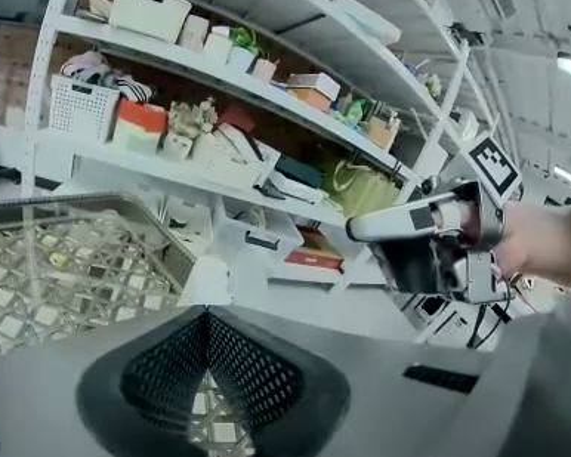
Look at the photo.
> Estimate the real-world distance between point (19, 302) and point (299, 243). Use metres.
1.038 metres
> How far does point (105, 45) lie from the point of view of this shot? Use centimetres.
62.3 centimetres
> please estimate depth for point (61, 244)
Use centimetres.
21.5 centimetres
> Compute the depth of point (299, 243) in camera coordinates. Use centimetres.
110.8 centimetres
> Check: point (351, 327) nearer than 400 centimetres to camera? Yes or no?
yes
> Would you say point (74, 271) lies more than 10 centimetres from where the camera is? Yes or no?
yes
